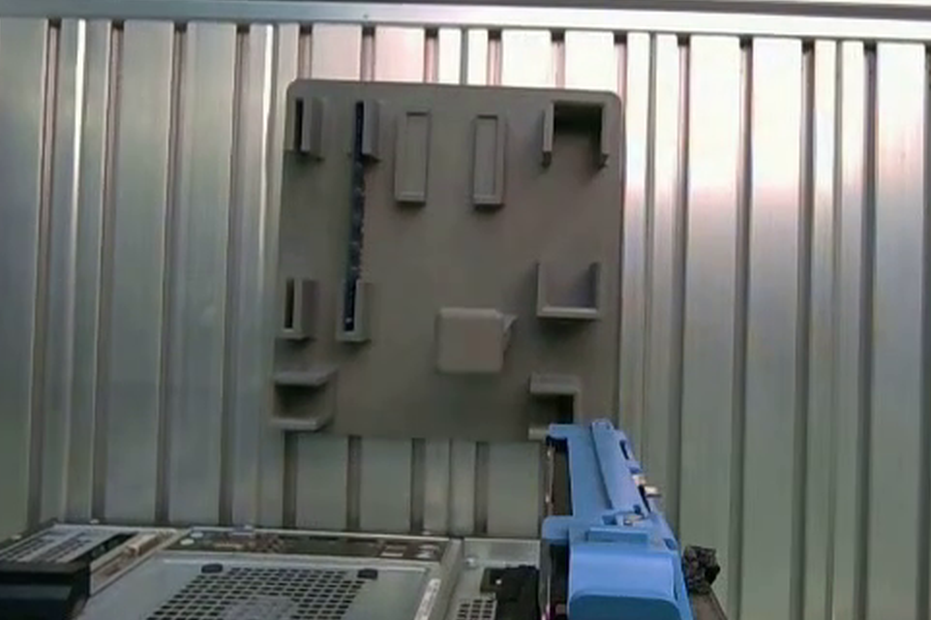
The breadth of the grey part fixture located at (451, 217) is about 20.8 centimeters.
